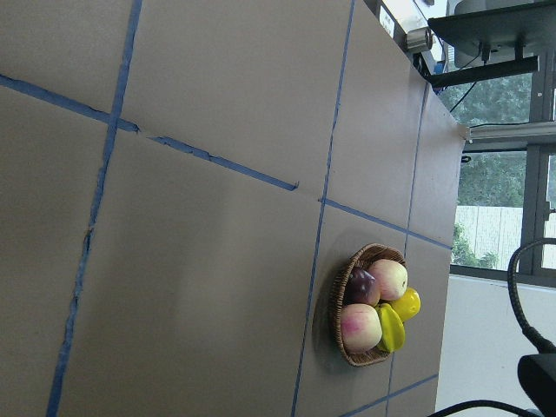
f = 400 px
1. Work out how far the spot at pixel [194, 377] is from the camera's viewpoint. (in millimetres)
It's 488 millimeters away.
2. Could you tell me how far apart the spot at pixel [158, 279] and the spot at pixel [194, 377] really are? (in millimetres)
Roughly 138 millimeters.
3. closest to cam between the spot at pixel [426, 124] and the spot at pixel [109, 86]?
Should be the spot at pixel [109, 86].
4. Which is the more distant of the spot at pixel [72, 249] and the spot at pixel [203, 27]?
Farther: the spot at pixel [203, 27]
5. Estimate how far from the lens the spot at pixel [119, 76] is. (in millimetres)
398 millimeters.
6. Judging from the image, how far is the spot at pixel [72, 249] from the spot at pixel [203, 27]? (in millimetres)
roughly 293 millimeters
7. What depth does the camera see the spot at pixel [158, 279] at? (in millimetres)
Close to 443 millimeters.
